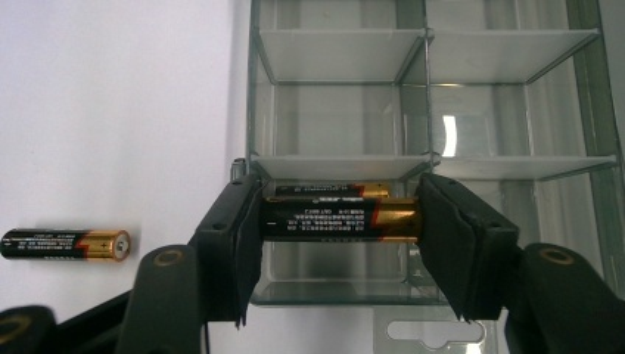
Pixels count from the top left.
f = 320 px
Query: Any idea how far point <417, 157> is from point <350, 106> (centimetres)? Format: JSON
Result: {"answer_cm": 6}
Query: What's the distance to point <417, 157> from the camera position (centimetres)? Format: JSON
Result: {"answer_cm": 11}
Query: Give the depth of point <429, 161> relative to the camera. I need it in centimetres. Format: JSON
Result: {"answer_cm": 11}
